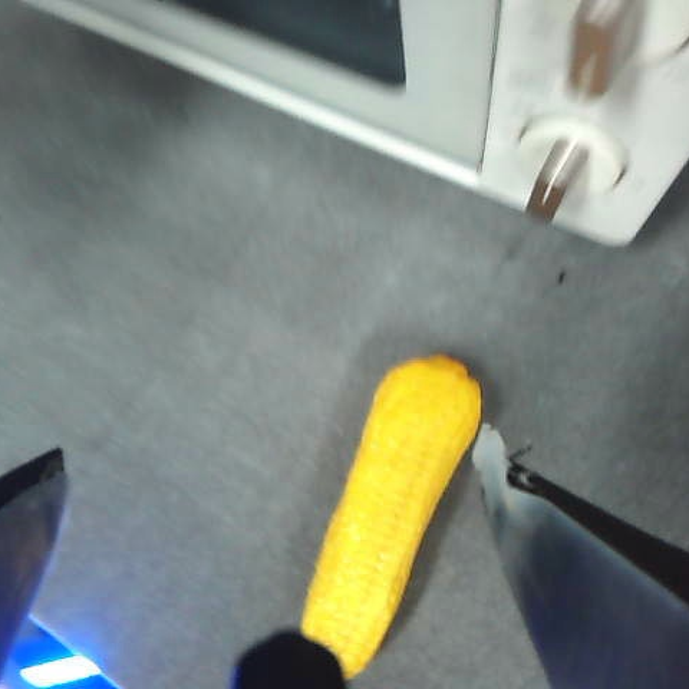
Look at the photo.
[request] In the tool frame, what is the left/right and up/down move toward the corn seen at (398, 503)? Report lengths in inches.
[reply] 1.9 inches right; 3.3 inches down.
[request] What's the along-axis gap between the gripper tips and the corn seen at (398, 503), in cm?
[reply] 10.8 centimeters.
